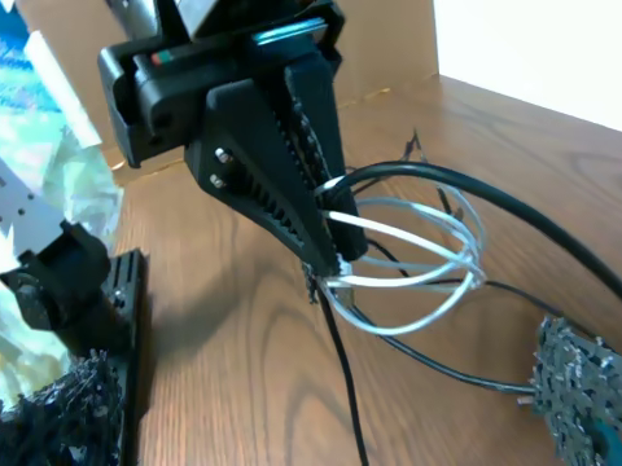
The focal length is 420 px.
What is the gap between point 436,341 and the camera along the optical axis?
40.0 cm

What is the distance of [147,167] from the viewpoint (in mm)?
943

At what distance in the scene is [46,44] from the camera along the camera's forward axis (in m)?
0.791

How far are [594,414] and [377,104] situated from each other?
946mm

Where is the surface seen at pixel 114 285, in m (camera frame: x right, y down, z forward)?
(-0.272, 0.073, 0.580)

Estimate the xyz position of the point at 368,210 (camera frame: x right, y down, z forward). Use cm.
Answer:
(8.3, -3.3, 60.8)

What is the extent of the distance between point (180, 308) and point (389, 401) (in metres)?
0.293

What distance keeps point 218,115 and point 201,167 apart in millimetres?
38

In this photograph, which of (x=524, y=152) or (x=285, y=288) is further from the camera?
(x=524, y=152)

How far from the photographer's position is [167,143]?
0.165m

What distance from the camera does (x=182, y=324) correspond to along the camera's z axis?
0.510 metres

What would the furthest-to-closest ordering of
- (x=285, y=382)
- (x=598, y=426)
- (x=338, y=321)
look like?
(x=338, y=321) > (x=285, y=382) > (x=598, y=426)

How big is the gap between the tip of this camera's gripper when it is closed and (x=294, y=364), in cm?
33.8

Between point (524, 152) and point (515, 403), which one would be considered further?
point (524, 152)

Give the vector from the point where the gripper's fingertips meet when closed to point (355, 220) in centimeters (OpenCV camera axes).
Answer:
(1.7, -3.9, 6.2)

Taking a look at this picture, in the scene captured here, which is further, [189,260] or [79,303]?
[189,260]

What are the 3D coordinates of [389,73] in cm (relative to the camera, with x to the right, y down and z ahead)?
(18.7, -38.3, 99.9)

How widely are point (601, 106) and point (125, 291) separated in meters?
0.740

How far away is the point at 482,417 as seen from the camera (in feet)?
1.086

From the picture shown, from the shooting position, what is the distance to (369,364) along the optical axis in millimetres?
397

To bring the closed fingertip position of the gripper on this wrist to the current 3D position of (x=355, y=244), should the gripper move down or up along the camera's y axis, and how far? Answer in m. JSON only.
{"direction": "up", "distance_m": 0.030}

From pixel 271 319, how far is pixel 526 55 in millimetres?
647

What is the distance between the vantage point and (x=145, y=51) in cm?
14.6

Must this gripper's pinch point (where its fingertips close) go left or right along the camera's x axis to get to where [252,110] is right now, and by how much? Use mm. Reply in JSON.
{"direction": "left", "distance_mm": 20}

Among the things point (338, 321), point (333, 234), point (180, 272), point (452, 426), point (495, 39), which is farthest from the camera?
point (495, 39)

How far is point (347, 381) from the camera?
0.386 meters

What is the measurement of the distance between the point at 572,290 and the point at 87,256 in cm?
47.5
